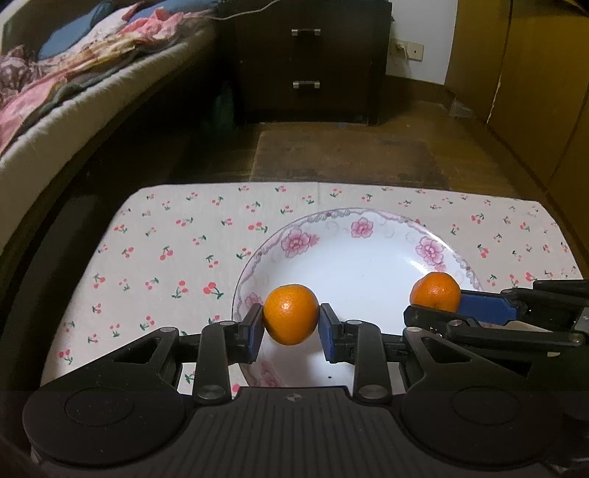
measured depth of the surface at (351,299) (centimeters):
20.6
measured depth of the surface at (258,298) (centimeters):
19.1
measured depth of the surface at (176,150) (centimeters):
52.2
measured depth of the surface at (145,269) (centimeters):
23.1
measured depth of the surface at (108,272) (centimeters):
22.6
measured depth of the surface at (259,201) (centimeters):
28.4
